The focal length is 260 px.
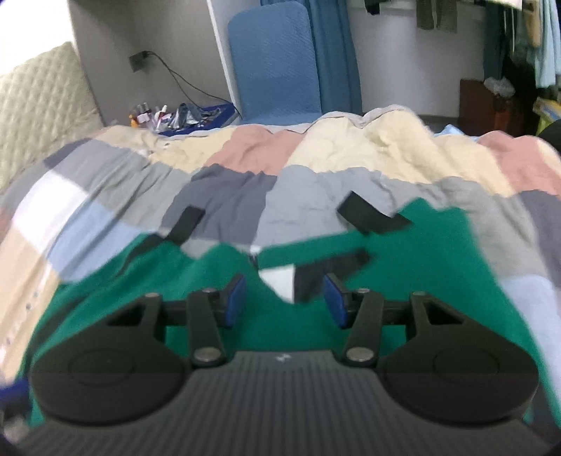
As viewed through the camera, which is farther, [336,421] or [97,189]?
[97,189]

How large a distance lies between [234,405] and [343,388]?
0.077 ft

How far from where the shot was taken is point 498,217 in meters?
0.232

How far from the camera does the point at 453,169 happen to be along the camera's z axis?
0.325 meters

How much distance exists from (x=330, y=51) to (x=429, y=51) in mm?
869

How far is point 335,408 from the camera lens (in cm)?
4.2

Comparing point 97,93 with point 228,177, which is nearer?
point 228,177

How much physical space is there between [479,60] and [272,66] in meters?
1.854

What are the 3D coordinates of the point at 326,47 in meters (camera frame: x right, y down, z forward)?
(0.301, -1.307, 1.636)

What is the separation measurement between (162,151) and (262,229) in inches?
16.25

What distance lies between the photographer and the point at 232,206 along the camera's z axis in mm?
384

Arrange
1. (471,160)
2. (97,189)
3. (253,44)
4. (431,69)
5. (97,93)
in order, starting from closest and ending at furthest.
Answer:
(471,160) < (97,189) < (97,93) < (253,44) < (431,69)

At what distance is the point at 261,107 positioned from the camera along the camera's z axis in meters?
1.223

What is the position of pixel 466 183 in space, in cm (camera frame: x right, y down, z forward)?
(23.8, -4.9, 28.5)

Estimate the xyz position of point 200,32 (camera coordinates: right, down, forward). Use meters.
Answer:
(-0.421, -0.917, 0.979)

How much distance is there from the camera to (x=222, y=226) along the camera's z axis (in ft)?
1.169

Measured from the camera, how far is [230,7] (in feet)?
3.480

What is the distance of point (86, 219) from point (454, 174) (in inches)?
24.87

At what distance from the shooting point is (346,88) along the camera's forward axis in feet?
6.076

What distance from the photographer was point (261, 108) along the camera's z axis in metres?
1.228

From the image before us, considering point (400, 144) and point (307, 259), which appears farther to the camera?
point (400, 144)

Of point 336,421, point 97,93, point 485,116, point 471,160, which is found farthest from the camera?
point 485,116

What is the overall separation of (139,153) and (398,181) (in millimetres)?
562
